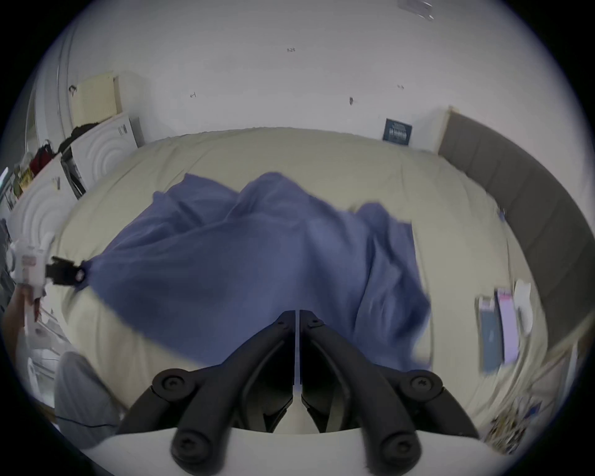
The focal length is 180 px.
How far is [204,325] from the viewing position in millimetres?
175

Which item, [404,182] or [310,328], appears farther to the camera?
[404,182]

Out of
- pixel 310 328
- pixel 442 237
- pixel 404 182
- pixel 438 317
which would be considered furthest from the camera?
pixel 404 182

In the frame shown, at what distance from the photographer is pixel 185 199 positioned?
1.060ft

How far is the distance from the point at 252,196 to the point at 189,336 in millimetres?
270

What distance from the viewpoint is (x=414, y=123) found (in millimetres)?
752

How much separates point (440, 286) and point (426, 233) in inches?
4.79

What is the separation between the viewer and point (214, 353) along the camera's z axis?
15.8cm

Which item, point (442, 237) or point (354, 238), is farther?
point (442, 237)

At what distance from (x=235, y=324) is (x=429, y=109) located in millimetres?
1304

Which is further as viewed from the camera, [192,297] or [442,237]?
[442,237]

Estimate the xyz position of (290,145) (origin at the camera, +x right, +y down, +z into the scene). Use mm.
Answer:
(-28, -339, 589)

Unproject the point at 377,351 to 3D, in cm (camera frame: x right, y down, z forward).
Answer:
(9.4, 13.4, 16.6)

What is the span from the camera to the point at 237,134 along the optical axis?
2.413 ft

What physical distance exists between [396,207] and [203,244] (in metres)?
0.39

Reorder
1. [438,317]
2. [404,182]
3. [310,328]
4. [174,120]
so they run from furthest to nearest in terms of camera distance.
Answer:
[174,120]
[404,182]
[438,317]
[310,328]

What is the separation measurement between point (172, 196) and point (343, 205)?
37.9 centimetres

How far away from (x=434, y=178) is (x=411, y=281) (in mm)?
500

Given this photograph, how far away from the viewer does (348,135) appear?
781 millimetres

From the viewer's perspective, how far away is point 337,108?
2.622ft

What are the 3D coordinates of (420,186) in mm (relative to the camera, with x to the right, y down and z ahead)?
(364, -152, 423)

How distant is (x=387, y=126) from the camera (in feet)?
2.68

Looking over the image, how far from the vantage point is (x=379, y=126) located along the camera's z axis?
82.5 cm
